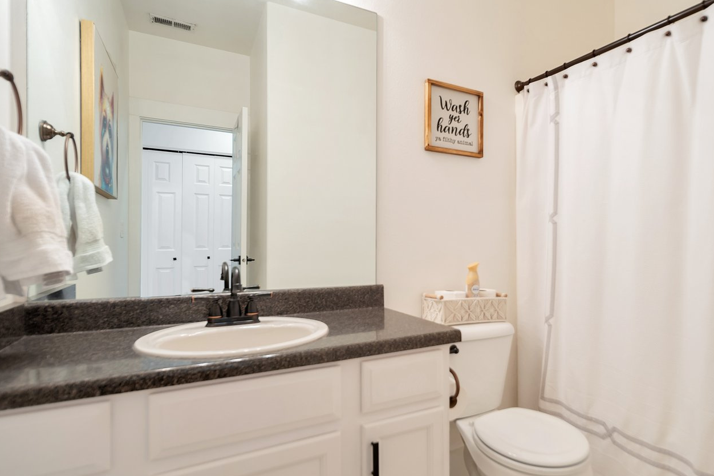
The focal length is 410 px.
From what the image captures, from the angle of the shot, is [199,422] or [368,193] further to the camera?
[368,193]

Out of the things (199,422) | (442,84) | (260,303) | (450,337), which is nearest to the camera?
(199,422)

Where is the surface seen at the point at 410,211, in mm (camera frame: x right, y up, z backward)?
(256, 113, -1776)

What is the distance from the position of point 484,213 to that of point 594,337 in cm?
75

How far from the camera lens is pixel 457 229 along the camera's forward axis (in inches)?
72.9

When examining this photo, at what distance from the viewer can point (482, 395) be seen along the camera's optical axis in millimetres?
1592

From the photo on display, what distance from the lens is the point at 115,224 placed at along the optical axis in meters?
1.47

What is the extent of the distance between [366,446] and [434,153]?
4.04ft

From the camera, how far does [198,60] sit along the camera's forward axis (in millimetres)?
1546

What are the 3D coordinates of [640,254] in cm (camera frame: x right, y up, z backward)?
(107, -6, -136)

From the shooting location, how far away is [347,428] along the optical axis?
109cm

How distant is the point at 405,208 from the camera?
1769mm

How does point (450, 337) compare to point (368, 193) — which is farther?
point (368, 193)

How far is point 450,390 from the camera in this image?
1469 mm

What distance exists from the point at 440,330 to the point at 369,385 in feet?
0.86

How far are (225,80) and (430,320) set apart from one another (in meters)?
1.14

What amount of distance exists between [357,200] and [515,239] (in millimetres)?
866

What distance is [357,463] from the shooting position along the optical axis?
1.09 m

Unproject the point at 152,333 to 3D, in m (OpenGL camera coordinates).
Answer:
(-0.55, -0.27, -1.28)

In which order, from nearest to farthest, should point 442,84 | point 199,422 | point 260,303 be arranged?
point 199,422 → point 260,303 → point 442,84

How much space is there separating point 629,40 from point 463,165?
0.81 m

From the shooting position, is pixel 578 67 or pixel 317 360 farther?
pixel 578 67

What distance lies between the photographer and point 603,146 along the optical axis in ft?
5.07
